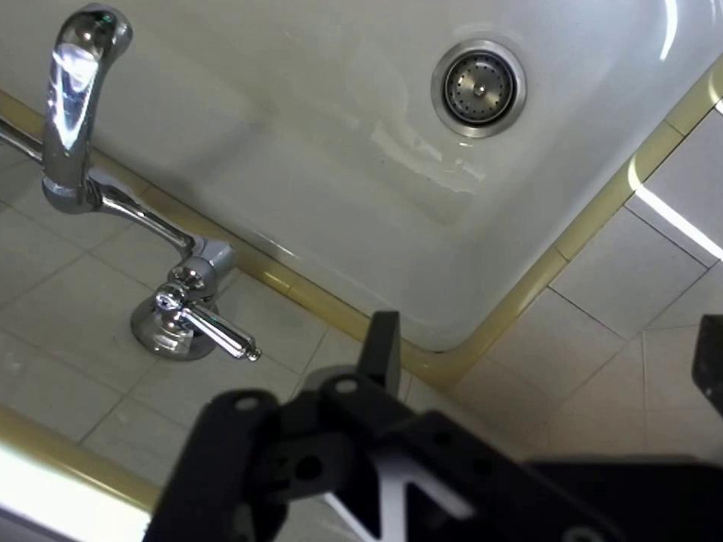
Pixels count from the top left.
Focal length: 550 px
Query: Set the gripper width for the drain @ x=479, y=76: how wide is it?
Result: 11.0 cm.
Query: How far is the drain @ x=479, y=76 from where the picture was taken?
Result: 65.0 cm.
